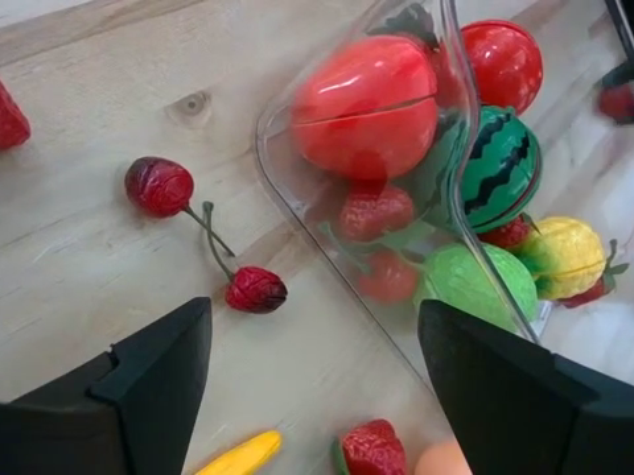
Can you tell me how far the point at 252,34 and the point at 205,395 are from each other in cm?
15.4

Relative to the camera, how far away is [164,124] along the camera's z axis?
0.526 ft

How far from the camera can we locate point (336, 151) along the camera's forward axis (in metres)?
0.167

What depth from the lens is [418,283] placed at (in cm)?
19.9

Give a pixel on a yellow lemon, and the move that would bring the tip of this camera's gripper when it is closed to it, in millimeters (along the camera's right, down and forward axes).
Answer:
[562,253], offset (135, -11, 140)

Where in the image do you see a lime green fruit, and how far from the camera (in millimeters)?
(473, 285), 195 millimeters

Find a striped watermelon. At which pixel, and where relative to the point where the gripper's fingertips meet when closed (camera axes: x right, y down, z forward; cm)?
(501,166), offset (7.6, -4.9, 7.5)

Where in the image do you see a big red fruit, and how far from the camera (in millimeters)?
[366, 107], 160 millimeters

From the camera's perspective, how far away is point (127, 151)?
15.1 cm

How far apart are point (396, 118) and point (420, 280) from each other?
0.247 feet

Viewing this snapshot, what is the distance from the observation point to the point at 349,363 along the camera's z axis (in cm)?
20.4

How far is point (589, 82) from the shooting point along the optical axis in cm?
39.3

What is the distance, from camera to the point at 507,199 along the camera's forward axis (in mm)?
191

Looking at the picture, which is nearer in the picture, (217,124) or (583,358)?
(217,124)

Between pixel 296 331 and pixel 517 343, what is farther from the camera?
pixel 296 331

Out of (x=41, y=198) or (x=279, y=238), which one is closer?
(x=41, y=198)

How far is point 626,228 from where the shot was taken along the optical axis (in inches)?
16.17

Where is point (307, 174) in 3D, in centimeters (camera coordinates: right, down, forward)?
(-0.5, -2.9, 19.8)

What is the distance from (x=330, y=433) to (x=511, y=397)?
0.138 metres

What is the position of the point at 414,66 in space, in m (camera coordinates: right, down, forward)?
(0.036, -0.065, 0.165)

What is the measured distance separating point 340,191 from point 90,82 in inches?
4.54
